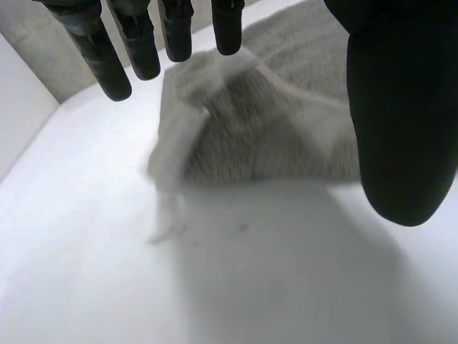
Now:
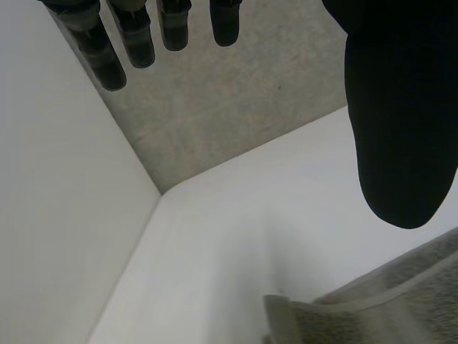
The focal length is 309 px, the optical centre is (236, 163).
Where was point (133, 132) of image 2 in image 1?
[12, 29]
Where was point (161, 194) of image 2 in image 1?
[58, 103]
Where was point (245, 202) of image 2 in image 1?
[138, 95]
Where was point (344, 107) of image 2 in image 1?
[250, 5]
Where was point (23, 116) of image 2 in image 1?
out of view
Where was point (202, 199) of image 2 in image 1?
[98, 101]
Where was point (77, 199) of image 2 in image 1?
out of view
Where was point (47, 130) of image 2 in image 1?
out of view
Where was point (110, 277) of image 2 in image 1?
out of view
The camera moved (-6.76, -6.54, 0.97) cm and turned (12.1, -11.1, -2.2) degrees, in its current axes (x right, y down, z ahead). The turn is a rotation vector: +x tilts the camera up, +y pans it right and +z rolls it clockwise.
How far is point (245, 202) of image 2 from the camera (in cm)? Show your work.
Same point in image 1: (138, 95)
Lens distortion: small
With the camera's turn undone = (138, 95) rotated by (-12.1, 11.1, 2.2) degrees = (204, 160)
Disparity in y = 160 - 202 = -42 px
Pixels from centre = 160 - 163 = -3 px
Depth = (focal length * move down - pixels from centre * move ahead) / disparity = (309 * (-6.54) - (-3) * 0.97) / (-42) = (-2020.86 - (-2.91)) / (-42) = -2017.95 / (-42) = 48.0 cm
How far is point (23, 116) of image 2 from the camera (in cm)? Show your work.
Same point in image 1: out of view, so can't triangulate
Estimated depth ≈ 42.1 cm
